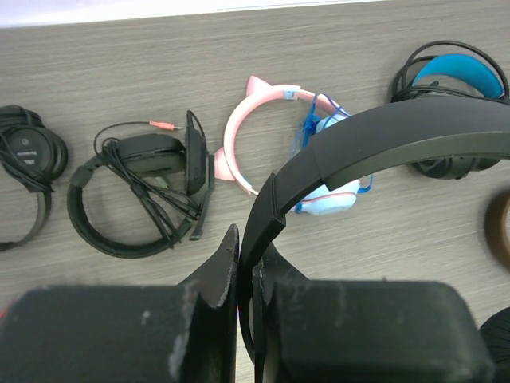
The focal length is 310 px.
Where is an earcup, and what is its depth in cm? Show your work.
Pixel: (195, 143)
Opposite edges: (196, 130), (196, 192)
Size in the image = 192 - 130 = 62 px
Real size ≈ 7.7 cm
Distance from the camera = focal length · real size / size in the image = 310 · 7.7 / 62 = 38.5 cm
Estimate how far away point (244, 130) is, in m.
0.465
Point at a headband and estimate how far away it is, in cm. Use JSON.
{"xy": [420, 129], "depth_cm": 7.2}
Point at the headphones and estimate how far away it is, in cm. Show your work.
Pixel: (151, 155)
Opposite edges: (67, 202), (212, 175)
Size in the image = √((212 - 67)² + (202 - 175)²) = 147 px
Real size ≈ 17.6 cm
Distance from the camera = focal length · real size / size in the image = 310 · 17.6 / 147 = 37.1 cm
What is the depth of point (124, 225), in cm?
42.1
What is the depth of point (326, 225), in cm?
45.6
